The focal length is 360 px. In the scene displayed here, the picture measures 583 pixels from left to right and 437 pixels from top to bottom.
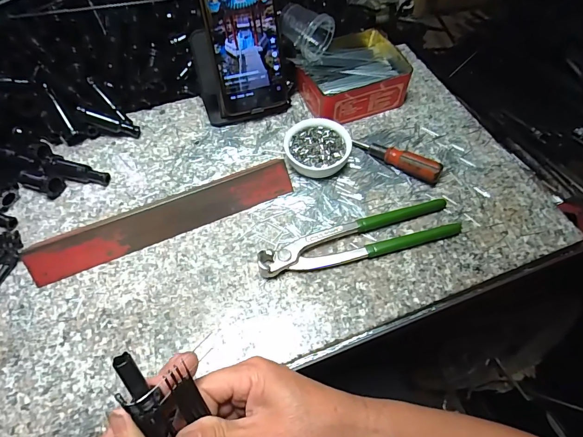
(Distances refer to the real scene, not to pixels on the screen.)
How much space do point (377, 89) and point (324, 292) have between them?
252mm

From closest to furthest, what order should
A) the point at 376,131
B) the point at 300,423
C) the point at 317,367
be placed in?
1. the point at 300,423
2. the point at 376,131
3. the point at 317,367

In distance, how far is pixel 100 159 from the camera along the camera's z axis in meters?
0.424

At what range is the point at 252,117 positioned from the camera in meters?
0.455

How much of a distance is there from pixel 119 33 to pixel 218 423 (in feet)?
1.388

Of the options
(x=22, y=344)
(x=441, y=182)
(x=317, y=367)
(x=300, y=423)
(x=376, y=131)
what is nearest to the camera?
(x=300, y=423)

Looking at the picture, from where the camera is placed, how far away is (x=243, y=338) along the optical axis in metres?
0.313

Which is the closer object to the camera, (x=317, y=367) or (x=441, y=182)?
(x=441, y=182)

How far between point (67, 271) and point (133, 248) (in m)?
0.060

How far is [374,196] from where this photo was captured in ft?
1.283

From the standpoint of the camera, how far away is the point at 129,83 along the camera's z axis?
0.451m

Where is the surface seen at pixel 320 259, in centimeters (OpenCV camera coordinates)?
(2.8, 3.9, 35.2)

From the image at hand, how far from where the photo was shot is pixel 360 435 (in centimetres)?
23.1

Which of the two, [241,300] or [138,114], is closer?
[241,300]

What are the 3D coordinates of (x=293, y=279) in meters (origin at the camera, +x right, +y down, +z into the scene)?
(0.002, 0.057, 0.341)

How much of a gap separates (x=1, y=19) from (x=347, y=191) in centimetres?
43.1

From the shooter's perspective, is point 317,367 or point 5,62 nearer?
point 5,62

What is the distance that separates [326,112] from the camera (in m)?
0.429

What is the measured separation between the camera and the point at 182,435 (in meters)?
0.209

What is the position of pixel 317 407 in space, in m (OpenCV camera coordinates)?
(0.016, 0.118, 0.227)

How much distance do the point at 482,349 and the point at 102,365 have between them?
74.4 cm

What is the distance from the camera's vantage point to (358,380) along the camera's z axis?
0.936m

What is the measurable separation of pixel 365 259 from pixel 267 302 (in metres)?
0.103
